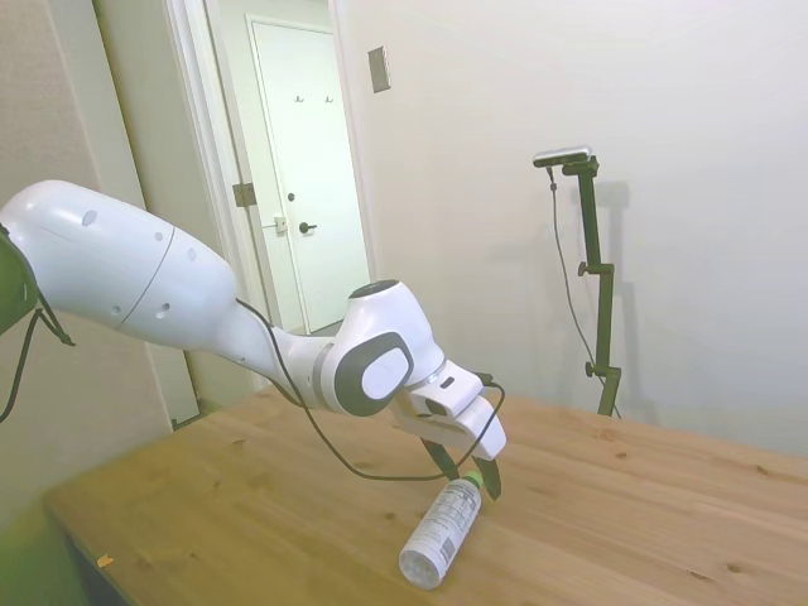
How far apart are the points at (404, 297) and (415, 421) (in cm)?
20.8
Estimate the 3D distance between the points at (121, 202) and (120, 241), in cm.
4.8
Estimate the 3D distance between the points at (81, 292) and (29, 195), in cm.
8.4
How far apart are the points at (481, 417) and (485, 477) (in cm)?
11.5
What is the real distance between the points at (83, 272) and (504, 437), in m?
0.491
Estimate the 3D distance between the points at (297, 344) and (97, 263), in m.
0.283
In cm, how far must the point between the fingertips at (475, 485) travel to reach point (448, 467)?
4.8
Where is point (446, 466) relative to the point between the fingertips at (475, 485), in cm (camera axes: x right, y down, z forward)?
-4.2, -2.2, 1.9
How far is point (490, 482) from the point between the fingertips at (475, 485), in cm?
6.2
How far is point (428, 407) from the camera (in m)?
0.632
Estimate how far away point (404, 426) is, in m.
0.764
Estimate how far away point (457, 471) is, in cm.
77.4
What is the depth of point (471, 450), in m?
0.647
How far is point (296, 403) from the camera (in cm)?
66.0
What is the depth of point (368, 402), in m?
0.563
